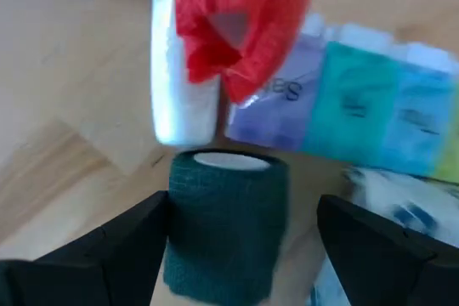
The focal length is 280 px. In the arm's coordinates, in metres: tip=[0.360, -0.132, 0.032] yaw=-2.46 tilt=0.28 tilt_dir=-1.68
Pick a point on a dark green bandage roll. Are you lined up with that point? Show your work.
Dark green bandage roll: pixel (226, 222)
Spot straight below the gripper: (244, 203)
Error right in the image ≈ -0.010 m
Error up in the image ≈ -0.002 m
Image right, in the arm's axes = (cos(yaw), sin(yaw)) = (cos(-2.46), sin(-2.46)) = (-0.777, -0.630)
Image up, in the arm's axes = (-sin(yaw), cos(yaw)) = (0.630, -0.777)
Move = error right × image right + error up × image up = -0.010 × (-0.777, -0.630) + (-0.002) × (0.630, -0.777) = (0.007, 0.008) m
New position = tip + move = (0.360, -0.132) + (0.007, 0.008) = (0.367, -0.124) m
Distance to move = √(0.007² + 0.008²) = 0.011 m
Lined up (within 0.02 m)? 0.011 < 0.02, so yes
